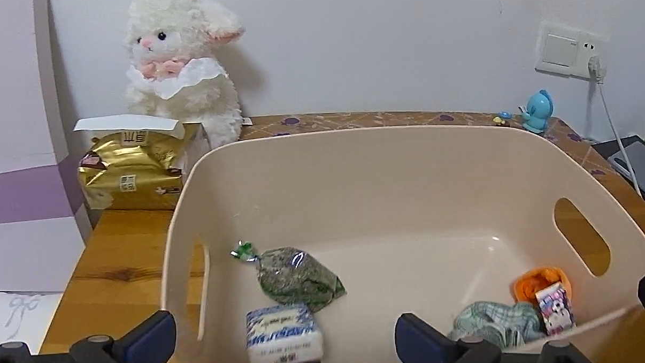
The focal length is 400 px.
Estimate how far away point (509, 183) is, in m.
0.33
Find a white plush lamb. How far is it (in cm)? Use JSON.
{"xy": [179, 71], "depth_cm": 45.4}
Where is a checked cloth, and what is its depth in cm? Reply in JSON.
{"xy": [498, 324], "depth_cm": 25.0}
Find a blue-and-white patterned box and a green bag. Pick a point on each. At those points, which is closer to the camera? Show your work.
Blue-and-white patterned box: pixel (284, 337), depth ≈ 24.0 cm
Green bag: pixel (300, 278), depth ≈ 30.3 cm
Depths: 24.0 < 30.3
Closer: blue-and-white patterned box
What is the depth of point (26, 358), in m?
0.08
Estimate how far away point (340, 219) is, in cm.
34.8
